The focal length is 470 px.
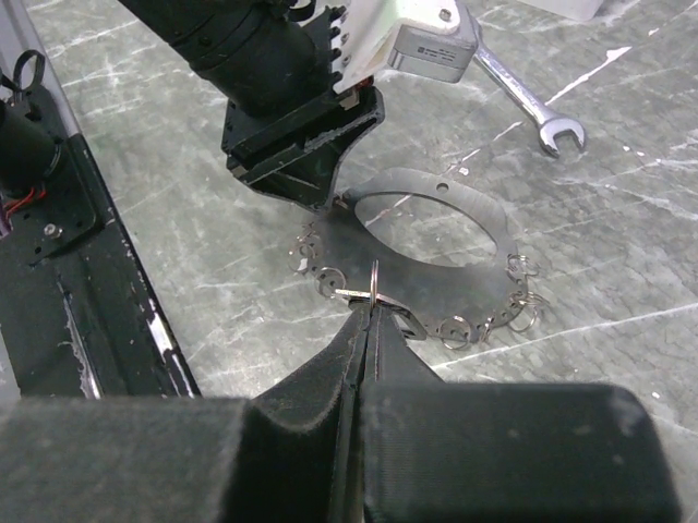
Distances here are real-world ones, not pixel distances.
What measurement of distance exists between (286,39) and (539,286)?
22.1cm

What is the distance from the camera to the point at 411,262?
0.345 meters

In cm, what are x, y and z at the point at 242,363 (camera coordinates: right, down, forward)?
(-7.6, 7.4, 35.0)

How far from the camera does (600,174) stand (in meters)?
0.334

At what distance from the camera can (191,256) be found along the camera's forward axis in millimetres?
394

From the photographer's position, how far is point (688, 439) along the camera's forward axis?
0.860ft

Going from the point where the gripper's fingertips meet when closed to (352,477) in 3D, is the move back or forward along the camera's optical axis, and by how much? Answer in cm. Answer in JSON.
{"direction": "back", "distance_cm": 9.1}

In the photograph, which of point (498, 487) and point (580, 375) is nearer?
point (498, 487)

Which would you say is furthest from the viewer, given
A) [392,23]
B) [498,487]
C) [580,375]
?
[580,375]

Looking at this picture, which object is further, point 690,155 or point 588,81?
point 588,81

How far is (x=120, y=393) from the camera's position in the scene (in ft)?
1.190

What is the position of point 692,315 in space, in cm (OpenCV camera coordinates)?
(22.2, 3.5, 28.5)

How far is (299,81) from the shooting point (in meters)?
0.254

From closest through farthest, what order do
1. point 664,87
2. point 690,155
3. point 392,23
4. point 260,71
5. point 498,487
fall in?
point 498,487, point 392,23, point 260,71, point 690,155, point 664,87

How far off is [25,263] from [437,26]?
39.3cm

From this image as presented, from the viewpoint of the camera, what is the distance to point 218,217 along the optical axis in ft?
1.316

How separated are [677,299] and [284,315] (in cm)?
27.1

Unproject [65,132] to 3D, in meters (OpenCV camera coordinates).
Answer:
(-0.269, -0.124, 0.475)

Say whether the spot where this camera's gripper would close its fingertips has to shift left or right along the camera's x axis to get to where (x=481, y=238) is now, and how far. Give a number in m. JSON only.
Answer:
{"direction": "right", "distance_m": 0.089}

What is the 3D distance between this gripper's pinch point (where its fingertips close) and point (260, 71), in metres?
0.158

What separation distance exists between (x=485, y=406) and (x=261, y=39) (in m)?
0.241

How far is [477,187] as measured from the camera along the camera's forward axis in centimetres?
35.4

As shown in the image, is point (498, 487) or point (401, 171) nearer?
point (498, 487)

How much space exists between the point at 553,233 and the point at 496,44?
7.24 inches

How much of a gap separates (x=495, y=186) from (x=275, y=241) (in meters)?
0.176

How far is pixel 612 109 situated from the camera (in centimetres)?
34.9

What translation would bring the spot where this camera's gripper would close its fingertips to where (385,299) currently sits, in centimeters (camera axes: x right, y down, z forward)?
(1.9, 0.9, 18.9)
